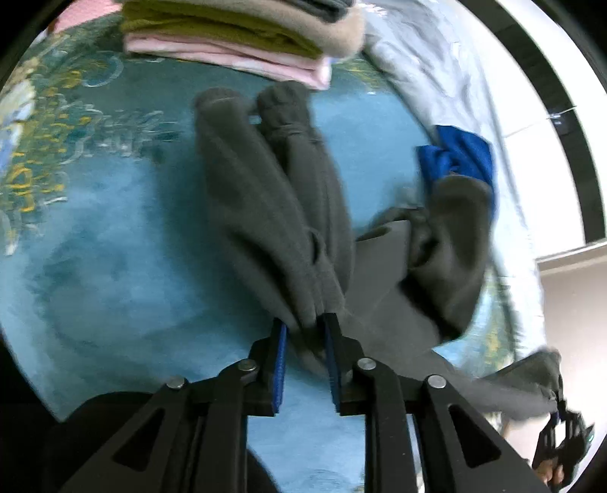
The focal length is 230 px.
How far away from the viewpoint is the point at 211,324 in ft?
0.533

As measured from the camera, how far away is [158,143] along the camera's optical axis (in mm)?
164

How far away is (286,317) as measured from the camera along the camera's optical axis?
11.4cm

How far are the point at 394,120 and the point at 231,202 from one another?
415 millimetres

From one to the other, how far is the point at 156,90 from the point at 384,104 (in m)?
0.401

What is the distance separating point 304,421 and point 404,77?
2.196 feet

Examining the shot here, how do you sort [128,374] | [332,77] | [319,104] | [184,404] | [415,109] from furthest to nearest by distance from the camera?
[415,109], [332,77], [319,104], [128,374], [184,404]

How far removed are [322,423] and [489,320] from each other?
1.654ft

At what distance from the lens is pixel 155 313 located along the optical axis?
0.143m

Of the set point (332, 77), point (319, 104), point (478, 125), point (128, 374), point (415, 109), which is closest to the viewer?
point (128, 374)

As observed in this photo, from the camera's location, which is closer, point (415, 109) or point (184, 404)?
point (184, 404)

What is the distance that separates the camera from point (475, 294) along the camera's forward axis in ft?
0.711

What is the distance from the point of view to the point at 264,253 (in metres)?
0.113

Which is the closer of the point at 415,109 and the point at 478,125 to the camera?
the point at 415,109

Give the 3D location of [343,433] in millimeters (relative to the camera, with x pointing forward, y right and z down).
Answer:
(191, 43, 182)

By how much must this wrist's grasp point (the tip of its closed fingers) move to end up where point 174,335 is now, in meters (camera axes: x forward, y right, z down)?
(0.016, -0.094, 0.021)

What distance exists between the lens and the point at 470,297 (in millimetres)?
218

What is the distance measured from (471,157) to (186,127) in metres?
0.542

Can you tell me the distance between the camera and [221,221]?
113mm

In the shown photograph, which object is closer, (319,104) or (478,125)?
(319,104)

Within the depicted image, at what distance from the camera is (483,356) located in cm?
38.7

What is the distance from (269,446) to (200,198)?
225 millimetres

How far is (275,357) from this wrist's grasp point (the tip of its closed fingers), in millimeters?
48

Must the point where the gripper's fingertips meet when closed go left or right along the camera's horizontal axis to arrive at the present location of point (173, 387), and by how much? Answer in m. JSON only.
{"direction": "left", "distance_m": 0.042}

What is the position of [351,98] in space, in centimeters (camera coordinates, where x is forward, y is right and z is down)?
(32.1, 8.2, -27.1)

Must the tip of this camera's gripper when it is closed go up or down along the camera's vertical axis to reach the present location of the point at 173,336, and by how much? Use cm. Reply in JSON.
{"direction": "down", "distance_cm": 2.2}

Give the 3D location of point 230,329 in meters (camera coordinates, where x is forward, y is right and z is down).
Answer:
(0.168, -0.056, 0.054)
